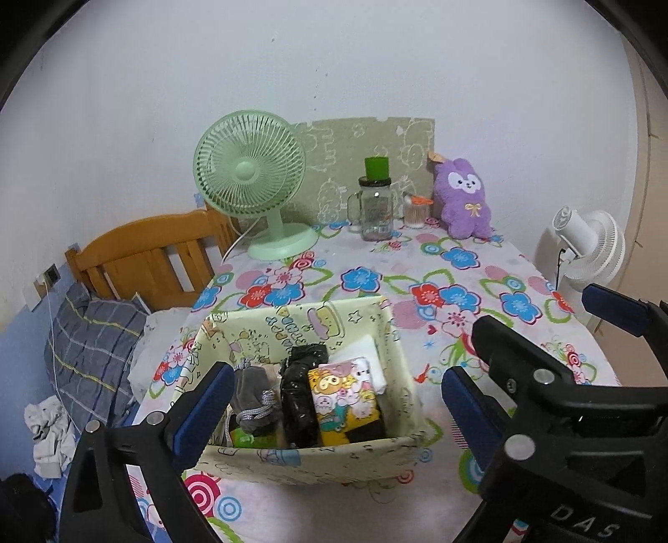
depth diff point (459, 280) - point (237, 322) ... 16.8 centimeters.
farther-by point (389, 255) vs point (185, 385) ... 33.1 centimeters.
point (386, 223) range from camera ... 54.7 centimeters.
